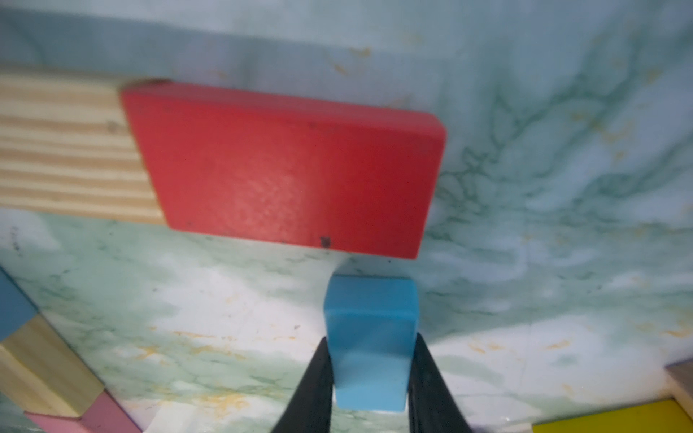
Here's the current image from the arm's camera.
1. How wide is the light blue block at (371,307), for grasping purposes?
2.8 cm.
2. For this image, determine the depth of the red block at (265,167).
5.0 cm.
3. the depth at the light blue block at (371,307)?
7.2 cm.
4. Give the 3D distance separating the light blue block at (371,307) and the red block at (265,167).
4.8 cm.
